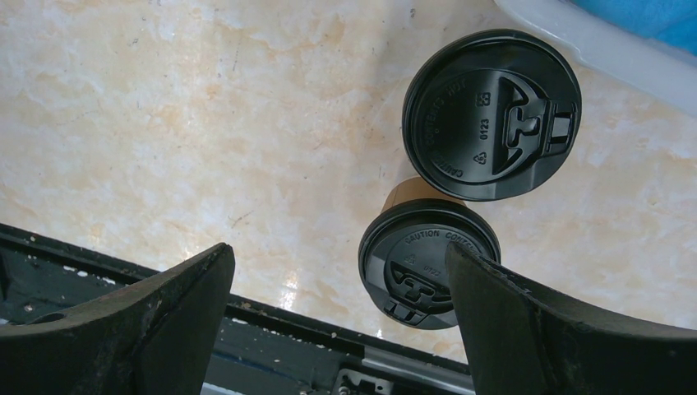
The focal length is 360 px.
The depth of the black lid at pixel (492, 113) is 17.6 centimeters.
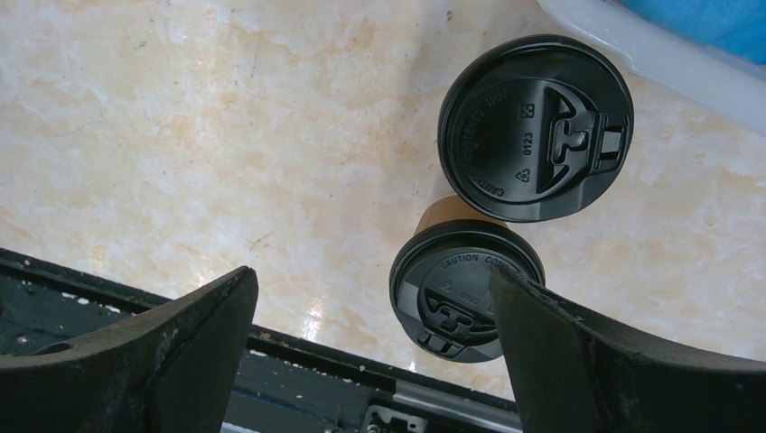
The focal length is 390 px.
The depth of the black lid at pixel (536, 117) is 17.4 centimeters.
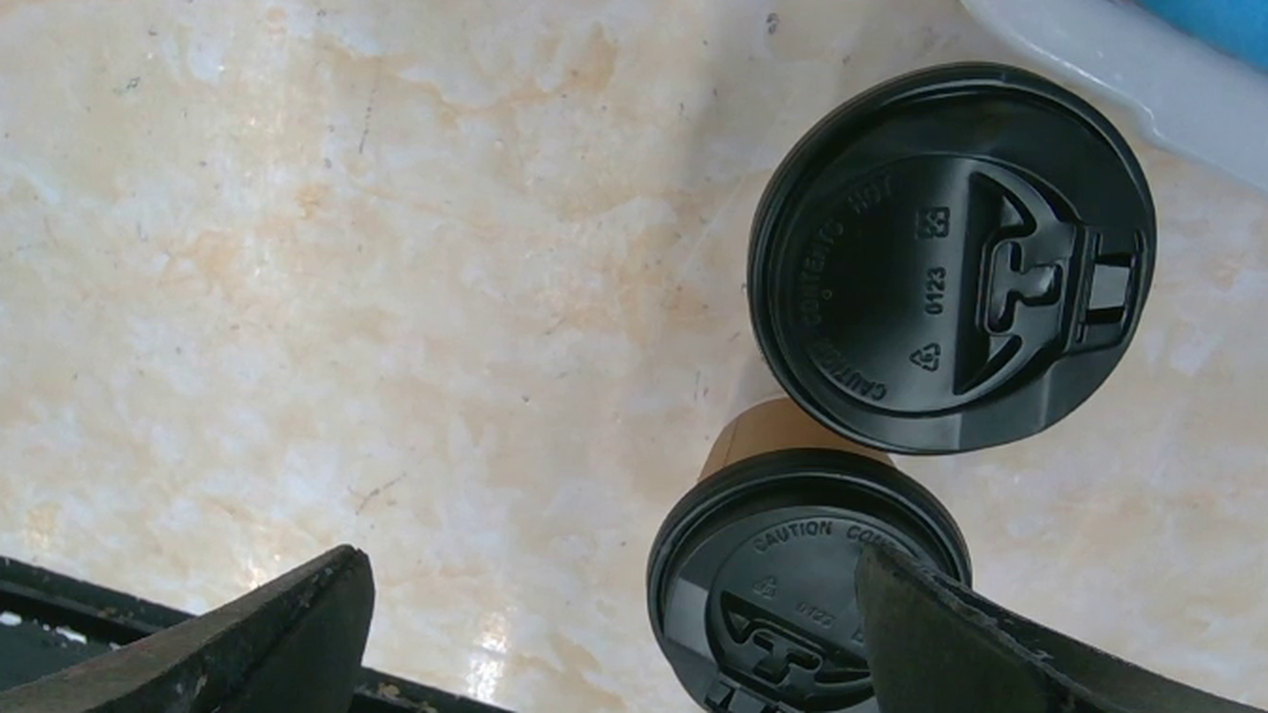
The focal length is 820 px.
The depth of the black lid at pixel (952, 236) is 17.4 centimeters.
